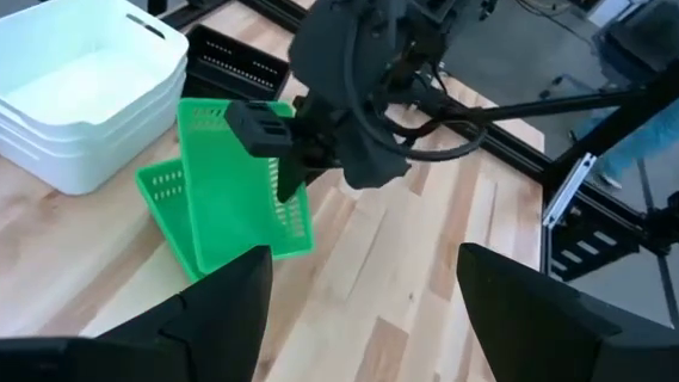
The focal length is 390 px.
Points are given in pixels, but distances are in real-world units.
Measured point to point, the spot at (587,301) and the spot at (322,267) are 434 millimeters apart.
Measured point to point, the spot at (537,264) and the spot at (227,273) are 681 millimeters apart.
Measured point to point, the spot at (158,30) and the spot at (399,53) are 346 millimeters apart.
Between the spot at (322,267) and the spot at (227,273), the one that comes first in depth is the spot at (227,273).
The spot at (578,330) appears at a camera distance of 61 millimeters.
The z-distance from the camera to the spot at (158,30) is 457 millimeters.
